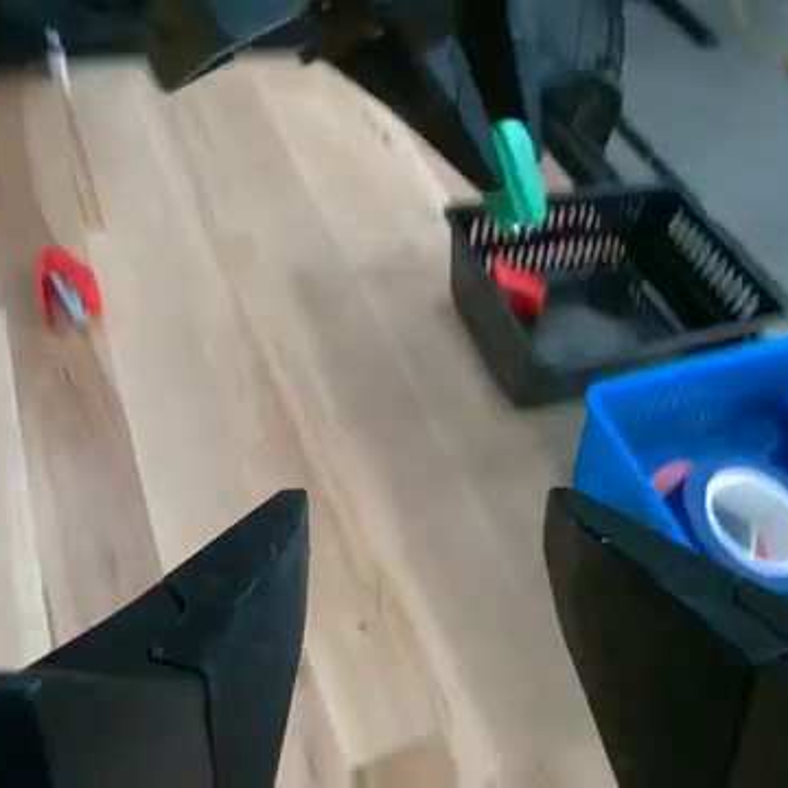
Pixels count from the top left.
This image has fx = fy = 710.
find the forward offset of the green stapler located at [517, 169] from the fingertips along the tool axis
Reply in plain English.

Projected onto the approach axis, the distance from the fingertips to the green stapler located at [517, 169] comes to 16 centimetres.

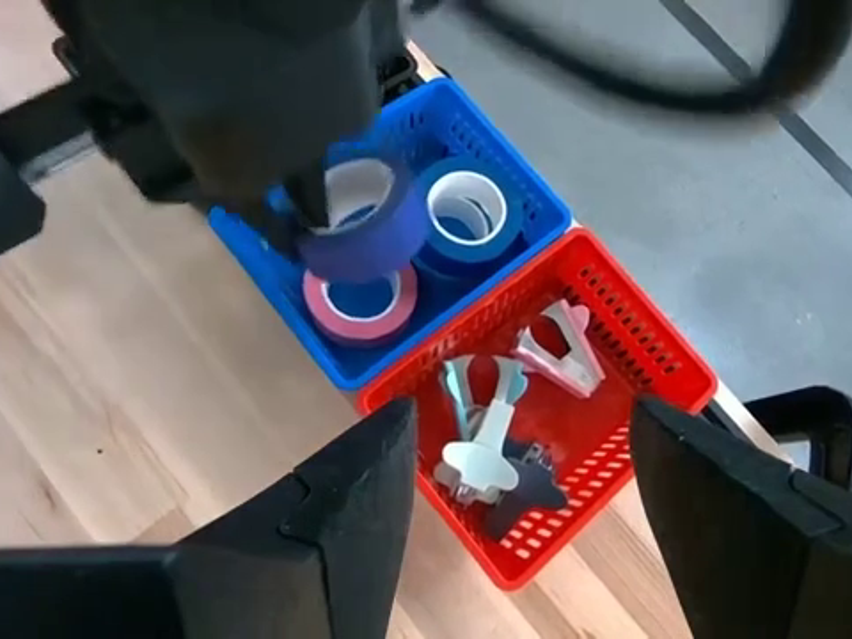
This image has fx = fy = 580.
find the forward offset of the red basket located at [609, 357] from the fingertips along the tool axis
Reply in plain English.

Projected onto the approach axis, the distance from the fingertips to the red basket located at [609, 357] comes to 22 centimetres.

